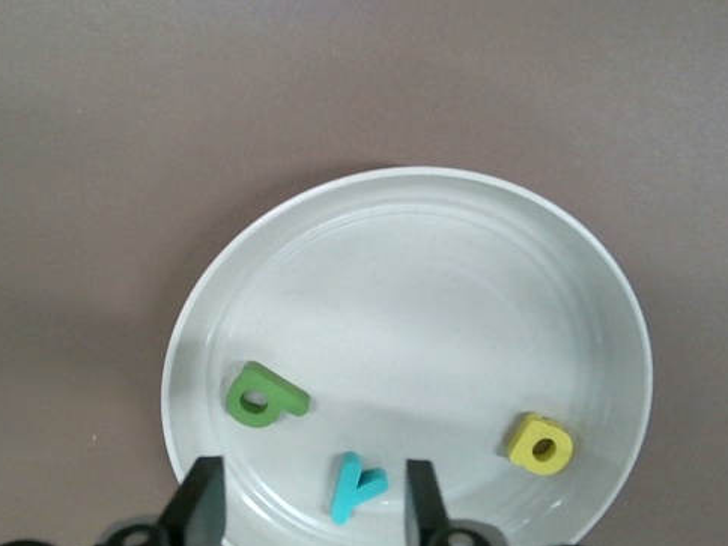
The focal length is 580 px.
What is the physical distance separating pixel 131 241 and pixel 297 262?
6.9 centimetres

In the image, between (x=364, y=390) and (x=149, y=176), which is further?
(x=364, y=390)

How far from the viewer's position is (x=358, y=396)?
25.5 centimetres

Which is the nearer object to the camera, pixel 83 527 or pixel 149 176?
pixel 149 176

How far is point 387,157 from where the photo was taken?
23.5 cm

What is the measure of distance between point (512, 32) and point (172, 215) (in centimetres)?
15.2

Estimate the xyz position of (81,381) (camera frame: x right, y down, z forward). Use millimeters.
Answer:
(-124, 47, 252)

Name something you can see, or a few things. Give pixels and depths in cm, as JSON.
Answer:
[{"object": "beige plate", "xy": [473, 262], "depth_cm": 24.0}]

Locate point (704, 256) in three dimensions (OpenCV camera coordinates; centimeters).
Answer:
(14.8, -0.7, 25.4)

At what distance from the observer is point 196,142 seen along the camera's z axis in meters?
0.229

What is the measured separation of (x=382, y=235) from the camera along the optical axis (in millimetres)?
234

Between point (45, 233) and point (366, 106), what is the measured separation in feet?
0.458

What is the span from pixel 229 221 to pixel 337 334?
6.5cm

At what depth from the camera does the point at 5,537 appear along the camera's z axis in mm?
270

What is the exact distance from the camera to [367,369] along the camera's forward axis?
0.827ft

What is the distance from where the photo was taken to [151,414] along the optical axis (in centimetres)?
25.8

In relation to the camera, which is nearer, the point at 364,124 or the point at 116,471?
the point at 364,124

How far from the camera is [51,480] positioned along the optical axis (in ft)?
0.864
